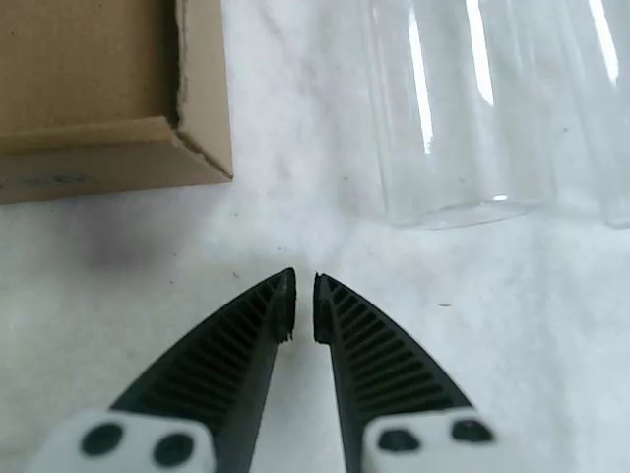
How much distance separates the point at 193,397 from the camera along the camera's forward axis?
0.290 ft

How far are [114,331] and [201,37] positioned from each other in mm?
118

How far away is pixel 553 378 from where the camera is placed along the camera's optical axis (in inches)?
7.05

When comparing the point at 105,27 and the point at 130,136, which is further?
the point at 105,27

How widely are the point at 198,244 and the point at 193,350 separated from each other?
0.286ft

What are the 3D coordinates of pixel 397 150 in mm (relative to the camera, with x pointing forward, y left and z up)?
(189, -32, 37)

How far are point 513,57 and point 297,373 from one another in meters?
0.161

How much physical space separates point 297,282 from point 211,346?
3.05 inches

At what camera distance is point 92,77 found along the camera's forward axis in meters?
0.152

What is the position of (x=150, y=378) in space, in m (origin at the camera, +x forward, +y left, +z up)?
(0.092, 0.036, -0.029)

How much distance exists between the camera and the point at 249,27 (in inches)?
7.43

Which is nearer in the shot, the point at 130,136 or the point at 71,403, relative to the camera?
the point at 130,136

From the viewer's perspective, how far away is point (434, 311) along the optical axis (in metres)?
0.184

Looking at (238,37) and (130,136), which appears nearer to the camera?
(130,136)

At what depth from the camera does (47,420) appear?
17.5 centimetres

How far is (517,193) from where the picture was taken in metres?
0.187

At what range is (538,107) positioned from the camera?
0.630ft

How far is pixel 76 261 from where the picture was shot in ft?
0.600

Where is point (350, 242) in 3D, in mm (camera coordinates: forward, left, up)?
(184, -12, -3)

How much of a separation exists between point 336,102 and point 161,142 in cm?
10.1

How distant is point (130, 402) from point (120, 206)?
0.119 meters
